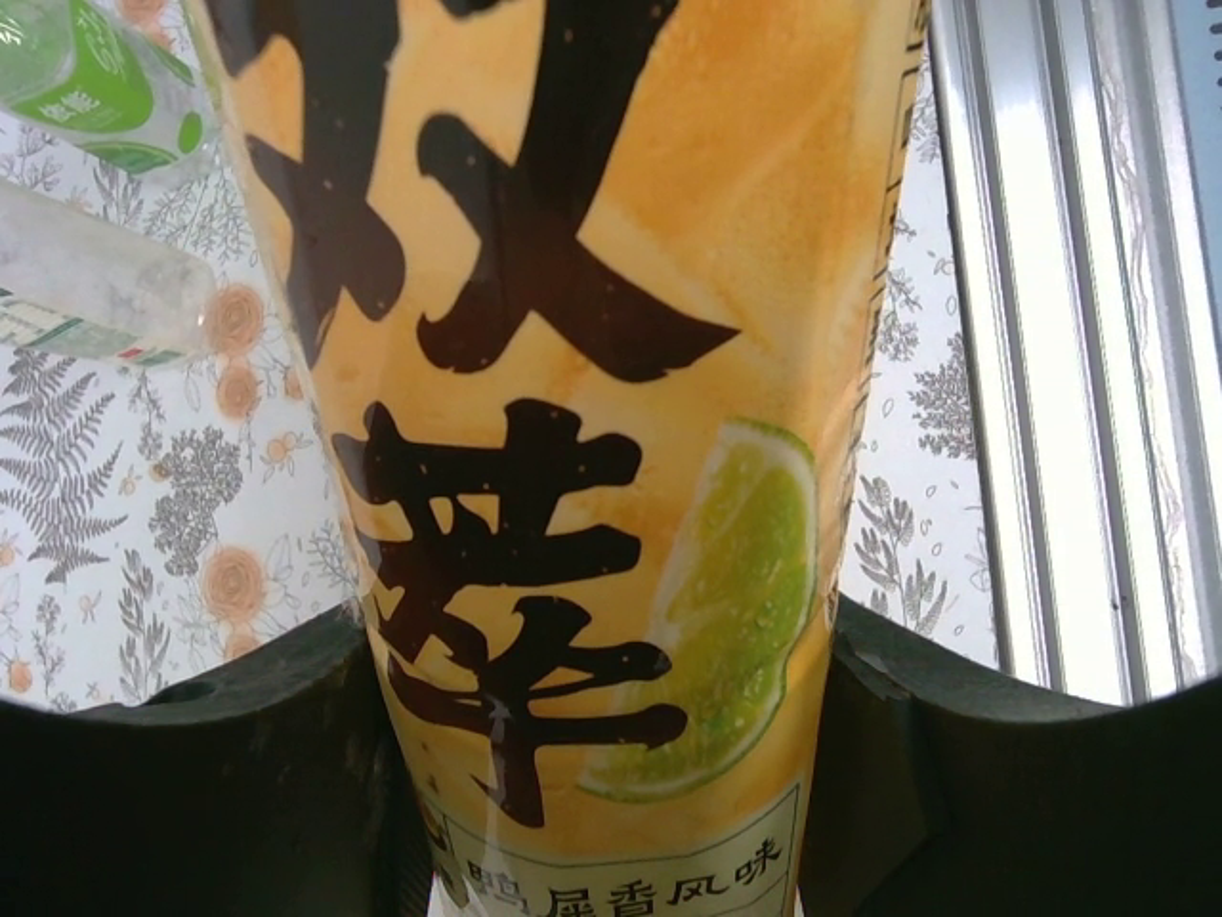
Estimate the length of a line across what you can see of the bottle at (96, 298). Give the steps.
Physical span ≈ 6.7 cm
Edge pixels: (86, 357), (110, 224)
Span in the image = √((110 - 86)² + (357 - 224)²) = 135 px
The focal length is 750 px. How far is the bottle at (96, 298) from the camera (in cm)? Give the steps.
Depth = focal length × physical span / span in the image = 750 × 6.7 / 135 = 37.2 cm
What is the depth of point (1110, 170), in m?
0.310
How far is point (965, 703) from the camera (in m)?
0.071
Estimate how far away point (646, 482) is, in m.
0.060
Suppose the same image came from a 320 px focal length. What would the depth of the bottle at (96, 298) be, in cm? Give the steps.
Depth = focal length × physical span / span in the image = 320 × 6.7 / 135 = 15.9 cm
